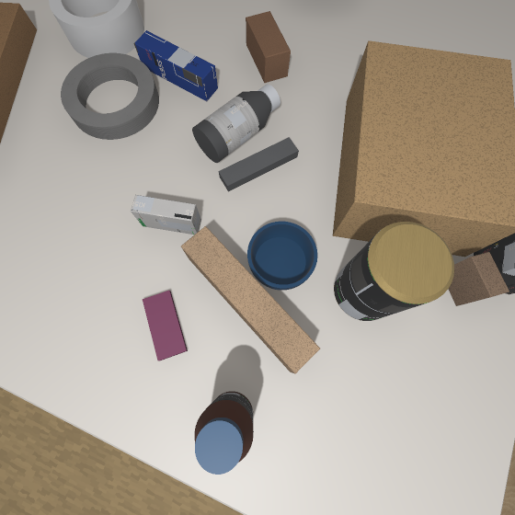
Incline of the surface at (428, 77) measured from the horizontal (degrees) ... 0
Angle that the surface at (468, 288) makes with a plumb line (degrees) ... 0
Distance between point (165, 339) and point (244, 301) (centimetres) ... 9.8
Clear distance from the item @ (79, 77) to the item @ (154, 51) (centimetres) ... 0.8
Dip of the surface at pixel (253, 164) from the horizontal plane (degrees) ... 0
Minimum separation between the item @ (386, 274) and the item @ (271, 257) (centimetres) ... 2.7
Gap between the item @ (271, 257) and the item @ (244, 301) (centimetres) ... 0.6
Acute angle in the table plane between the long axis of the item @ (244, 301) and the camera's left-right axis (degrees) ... 47
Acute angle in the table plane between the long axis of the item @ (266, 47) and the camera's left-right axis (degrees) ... 70
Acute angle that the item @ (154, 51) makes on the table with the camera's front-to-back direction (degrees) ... 60
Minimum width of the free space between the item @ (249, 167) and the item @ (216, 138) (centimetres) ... 1.0
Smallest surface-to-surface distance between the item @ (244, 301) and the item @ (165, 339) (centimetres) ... 3.8
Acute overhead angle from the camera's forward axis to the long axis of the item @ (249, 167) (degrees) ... 58
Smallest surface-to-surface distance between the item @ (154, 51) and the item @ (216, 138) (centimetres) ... 4.2
